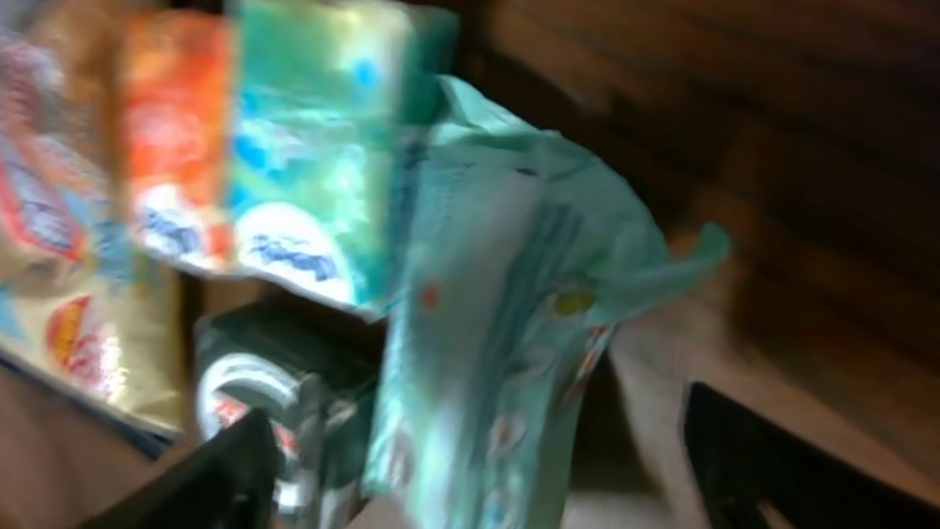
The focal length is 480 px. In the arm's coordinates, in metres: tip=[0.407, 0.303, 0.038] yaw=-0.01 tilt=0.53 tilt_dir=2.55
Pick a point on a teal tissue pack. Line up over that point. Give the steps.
Teal tissue pack: pixel (317, 162)
Where the gripper would land: (478, 423)
Error right in the picture ≈ -0.043 m
Error up in the picture ≈ 0.055 m
Picture right, in the arm's axes = (cos(yaw), sin(yaw)) = (cos(-0.01), sin(-0.01)) = (1.000, -0.010)
Picture up, in the arm's axes = (-sin(yaw), cos(yaw)) = (0.010, 1.000)
Move = error right × picture right + error up × picture up = -0.043 × (1.000, -0.010) + 0.055 × (0.010, 1.000) = (-0.042, 0.055) m
Target = tip + move = (0.407, 0.303) + (-0.042, 0.055) = (0.365, 0.358) m
Length of the move = √((-0.042)² + 0.055²) = 0.069 m
Lined up to begin with (within 0.02 m)? 0.069 ≥ 0.02, so no
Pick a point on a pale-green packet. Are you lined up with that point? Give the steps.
Pale-green packet: pixel (500, 294)
Where the gripper would land: (478, 423)
Error right in the picture ≈ 0.006 m
Error up in the picture ≈ 0.029 m
Picture right, in the arm's axes = (cos(yaw), sin(yaw)) = (cos(-0.01), sin(-0.01)) = (1.000, -0.010)
Picture up, in the arm's axes = (-sin(yaw), cos(yaw)) = (0.010, 1.000)
Move = error right × picture right + error up × picture up = 0.006 × (1.000, -0.010) + 0.029 × (0.010, 1.000) = (0.006, 0.029) m
Target = tip + move = (0.407, 0.303) + (0.006, 0.029) = (0.413, 0.332) m
Length of the move = √(0.006² + 0.029²) = 0.030 m
Lined up (within 0.02 m)? 0.030 ≥ 0.02, so no
